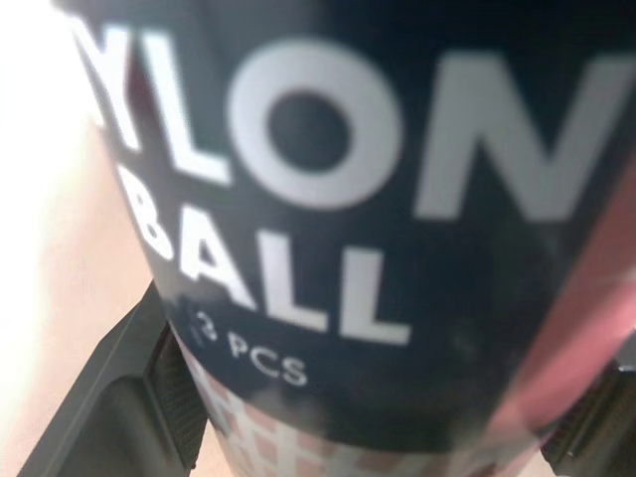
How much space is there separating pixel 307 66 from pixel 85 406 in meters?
0.054

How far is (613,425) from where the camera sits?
5.6cm

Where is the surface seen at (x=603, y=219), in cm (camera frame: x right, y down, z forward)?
(2.7, -0.1, 3.7)

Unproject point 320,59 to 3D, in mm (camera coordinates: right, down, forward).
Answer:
(0, -14, 31)

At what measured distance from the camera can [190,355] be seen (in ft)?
0.187

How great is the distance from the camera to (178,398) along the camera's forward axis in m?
0.063

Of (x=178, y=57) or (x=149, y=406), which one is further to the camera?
(x=149, y=406)

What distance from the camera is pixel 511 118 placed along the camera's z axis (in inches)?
1.24

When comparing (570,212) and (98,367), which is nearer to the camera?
(570,212)

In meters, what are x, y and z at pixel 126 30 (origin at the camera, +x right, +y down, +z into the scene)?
(-0.018, -0.019, 0.036)

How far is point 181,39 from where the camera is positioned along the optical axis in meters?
0.034

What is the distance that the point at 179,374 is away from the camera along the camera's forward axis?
0.206ft

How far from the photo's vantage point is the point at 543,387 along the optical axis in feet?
0.171

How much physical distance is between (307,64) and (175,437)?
0.200 feet

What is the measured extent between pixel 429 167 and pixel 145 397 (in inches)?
2.05

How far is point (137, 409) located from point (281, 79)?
5.2 cm

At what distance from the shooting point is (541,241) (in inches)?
1.47

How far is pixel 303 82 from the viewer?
0.032m

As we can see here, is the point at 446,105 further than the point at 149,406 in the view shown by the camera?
No
